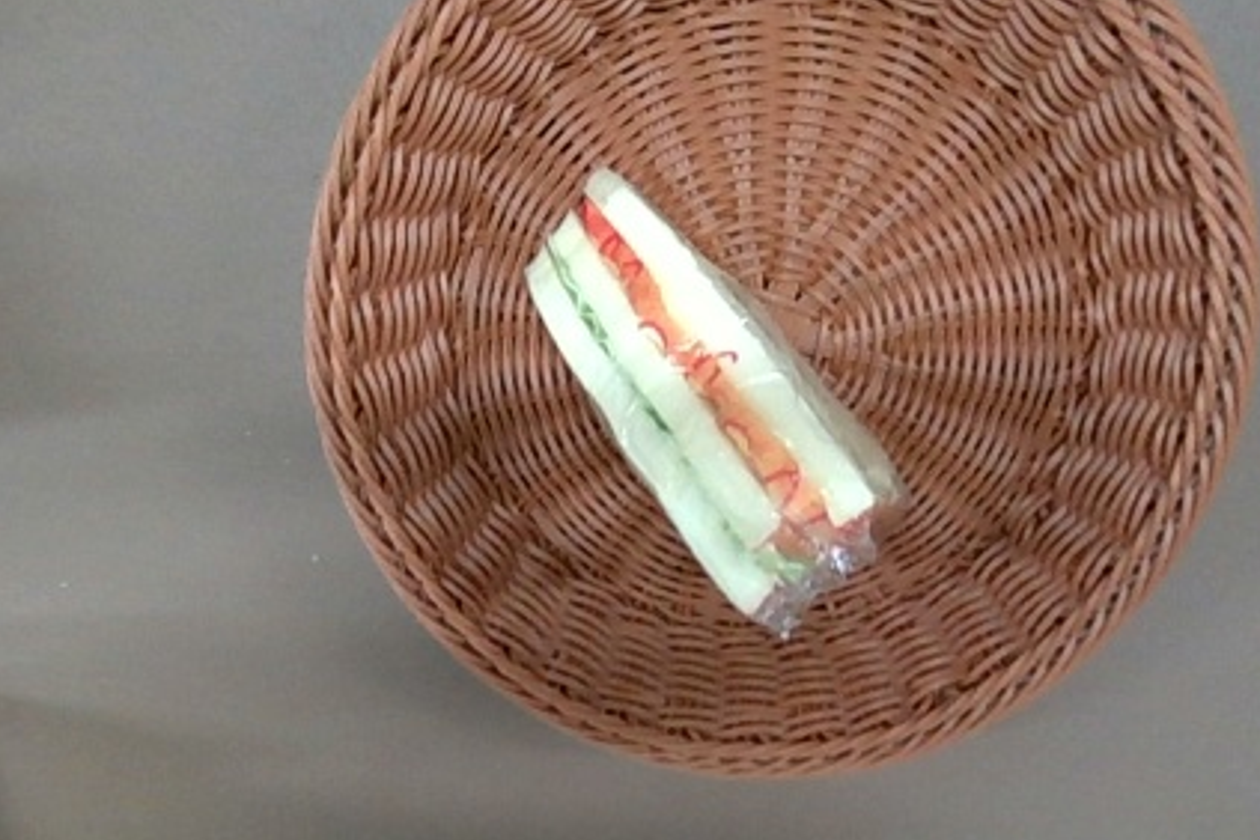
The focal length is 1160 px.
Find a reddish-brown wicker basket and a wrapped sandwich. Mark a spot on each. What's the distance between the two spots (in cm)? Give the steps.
Reddish-brown wicker basket: pixel (1121, 460), depth ≈ 38.2 cm
Wrapped sandwich: pixel (704, 397), depth ≈ 32.0 cm
Gap in the image plane ≈ 14.1 cm
Depth gap = 38.2 - 32.0 = 6.2 cm
Straight-line distance = sqrt(gap in the image plane^2 + depth gap^2) = sqrt(14.1^2 + 6.2^2) = 15.4 cm
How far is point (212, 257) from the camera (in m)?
0.41
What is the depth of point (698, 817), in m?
0.48
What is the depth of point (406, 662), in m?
0.46
